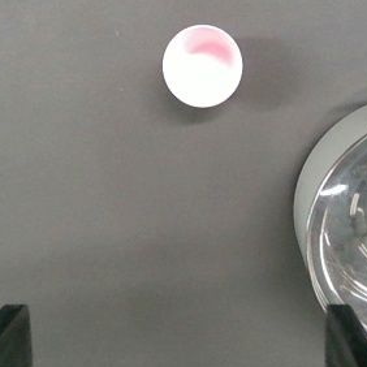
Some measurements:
[request] Before the grasp: does the cup located at (200,64) fit within a 6 centimetres grip aperture? Answer in JSON.
[reply] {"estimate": false}
[request] What distance is the cup located at (200,64) from the camera at, in cm? Answer in JSON.
[reply] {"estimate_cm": 52.3}
